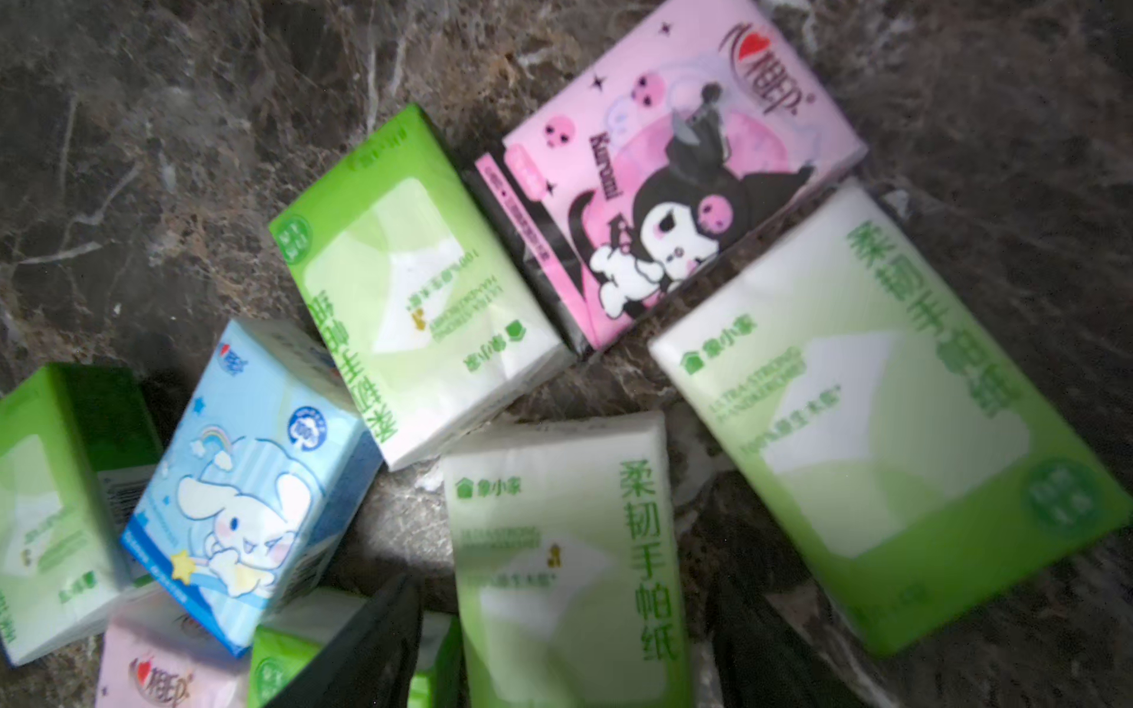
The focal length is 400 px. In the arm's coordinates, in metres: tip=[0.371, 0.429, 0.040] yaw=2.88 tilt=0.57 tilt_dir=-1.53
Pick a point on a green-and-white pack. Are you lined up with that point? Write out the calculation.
Green-and-white pack: pixel (563, 540)
Spot straight below the gripper: (563, 590)
Error right in the image ≈ 0.001 m
Error up in the image ≈ 0.014 m
Image right, in the arm's axes = (cos(yaw), sin(yaw)) = (cos(2.88), sin(2.88)) = (-0.966, 0.259)
Image up, in the arm's axes = (-sin(yaw), cos(yaw)) = (-0.259, -0.966)
Move = error right × image right + error up × image up = 0.001 × (-0.966, 0.259) + 0.014 × (-0.259, -0.966) = (-0.005, -0.013) m
Goal = tip + move = (0.371, 0.429) + (-0.005, -0.013) = (0.366, 0.416) m
Length of the move = √((-0.005)² + (-0.013)²) = 0.014 m
Lined up (within 0.02 m)? 0.014 < 0.02, so yes
